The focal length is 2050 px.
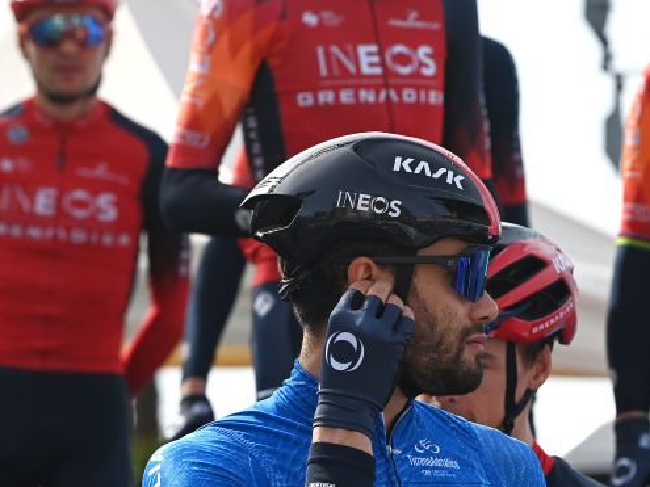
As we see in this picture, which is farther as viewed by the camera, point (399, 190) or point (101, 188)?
point (101, 188)

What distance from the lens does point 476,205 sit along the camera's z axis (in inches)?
114

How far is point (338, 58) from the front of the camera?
5156mm

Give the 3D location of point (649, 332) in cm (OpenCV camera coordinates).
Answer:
(88, 24, 552)

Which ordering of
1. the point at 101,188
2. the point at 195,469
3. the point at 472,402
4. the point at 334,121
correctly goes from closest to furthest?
1. the point at 195,469
2. the point at 472,402
3. the point at 334,121
4. the point at 101,188

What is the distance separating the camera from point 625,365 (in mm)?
5504

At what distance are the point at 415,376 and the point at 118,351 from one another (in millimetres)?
4064

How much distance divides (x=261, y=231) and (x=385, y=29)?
2337 millimetres

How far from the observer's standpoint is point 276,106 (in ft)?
17.0

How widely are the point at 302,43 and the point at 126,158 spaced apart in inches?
69.9

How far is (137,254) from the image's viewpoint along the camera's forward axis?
6866 mm

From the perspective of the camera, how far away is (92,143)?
270 inches

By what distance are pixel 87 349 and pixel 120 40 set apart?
4.90m

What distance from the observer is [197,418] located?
535 cm

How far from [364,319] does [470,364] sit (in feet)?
0.78

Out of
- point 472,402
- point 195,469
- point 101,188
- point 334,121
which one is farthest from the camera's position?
point 101,188

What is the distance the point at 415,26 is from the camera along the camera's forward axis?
524cm

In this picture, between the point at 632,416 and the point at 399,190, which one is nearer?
the point at 399,190

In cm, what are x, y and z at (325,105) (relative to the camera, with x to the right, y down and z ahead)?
(0, -34, 514)

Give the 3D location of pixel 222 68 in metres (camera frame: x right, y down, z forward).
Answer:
(-0.26, -0.44, 5.21)

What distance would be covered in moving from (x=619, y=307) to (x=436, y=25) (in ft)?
3.04

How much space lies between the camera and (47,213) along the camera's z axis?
676 cm

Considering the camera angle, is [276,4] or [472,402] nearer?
[472,402]
